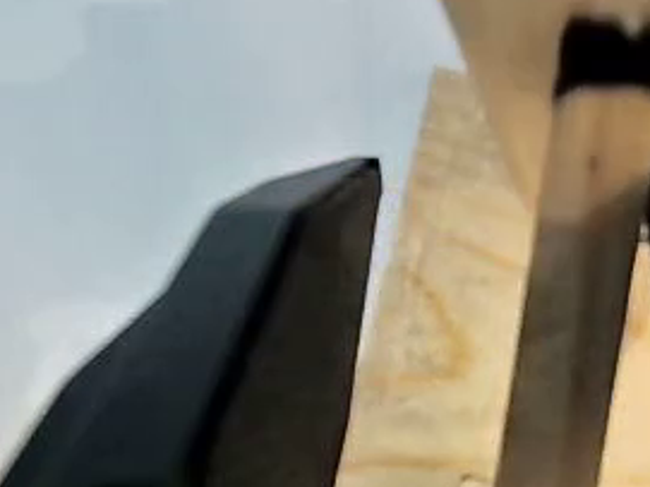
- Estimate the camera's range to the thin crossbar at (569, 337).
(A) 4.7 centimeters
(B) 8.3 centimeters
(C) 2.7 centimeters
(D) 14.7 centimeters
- (B)
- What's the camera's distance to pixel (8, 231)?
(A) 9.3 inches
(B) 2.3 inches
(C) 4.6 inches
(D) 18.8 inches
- (A)
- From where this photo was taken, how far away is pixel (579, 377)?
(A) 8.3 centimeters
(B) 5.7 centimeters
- (A)
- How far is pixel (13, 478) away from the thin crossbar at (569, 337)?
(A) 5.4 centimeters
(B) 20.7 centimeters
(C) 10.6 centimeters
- (A)
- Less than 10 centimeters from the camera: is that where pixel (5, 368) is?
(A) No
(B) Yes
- (A)
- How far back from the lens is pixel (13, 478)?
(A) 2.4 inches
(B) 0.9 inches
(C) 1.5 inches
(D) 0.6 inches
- (A)
